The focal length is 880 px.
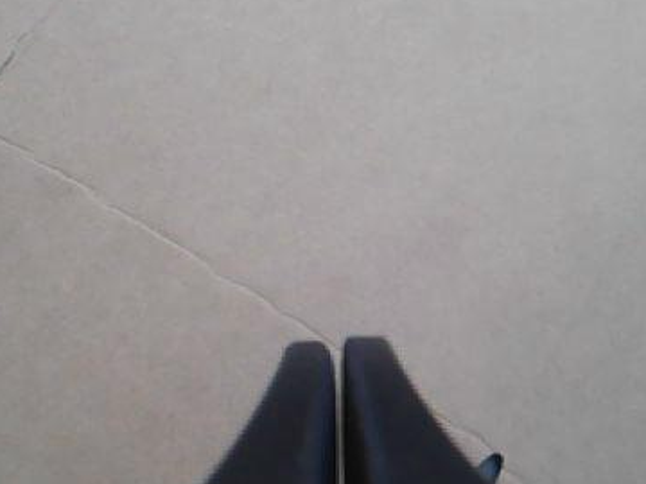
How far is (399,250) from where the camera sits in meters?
0.25

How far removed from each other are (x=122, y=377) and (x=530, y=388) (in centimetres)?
10.7

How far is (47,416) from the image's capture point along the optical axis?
0.24 meters

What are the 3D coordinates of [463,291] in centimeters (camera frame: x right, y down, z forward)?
(3.9, 1.3, 24.4)

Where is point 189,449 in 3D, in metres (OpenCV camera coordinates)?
(-0.035, 0.054, 0.237)

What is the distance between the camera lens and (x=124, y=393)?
0.785 feet

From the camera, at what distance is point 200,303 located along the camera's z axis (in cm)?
24.6

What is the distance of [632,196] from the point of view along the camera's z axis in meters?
0.25

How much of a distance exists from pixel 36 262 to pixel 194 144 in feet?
0.18

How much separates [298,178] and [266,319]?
0.04m

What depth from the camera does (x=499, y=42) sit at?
0.882 ft

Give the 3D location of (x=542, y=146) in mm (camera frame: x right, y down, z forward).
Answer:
(64, -28, 257)

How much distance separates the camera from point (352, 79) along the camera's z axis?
26.6 centimetres

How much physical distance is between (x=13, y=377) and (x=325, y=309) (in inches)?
3.40

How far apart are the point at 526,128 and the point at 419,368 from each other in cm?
7.8

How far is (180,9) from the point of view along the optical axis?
27.7cm

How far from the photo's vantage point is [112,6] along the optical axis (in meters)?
0.28

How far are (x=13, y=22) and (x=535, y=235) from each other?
17.4cm
